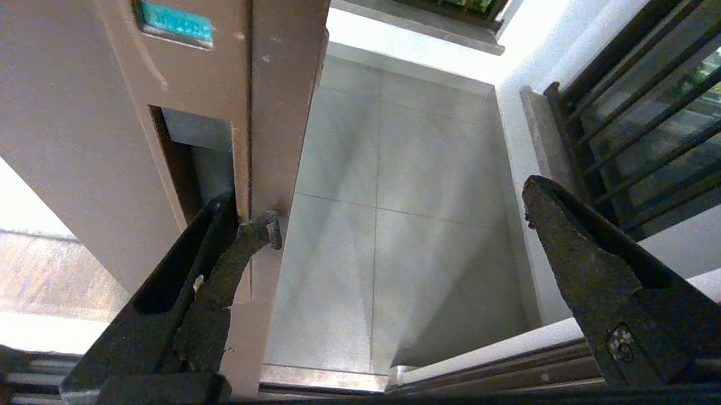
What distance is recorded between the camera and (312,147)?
1.357 metres

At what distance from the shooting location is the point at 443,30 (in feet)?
4.909

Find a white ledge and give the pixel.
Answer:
(519, 163)

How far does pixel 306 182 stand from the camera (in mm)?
1290
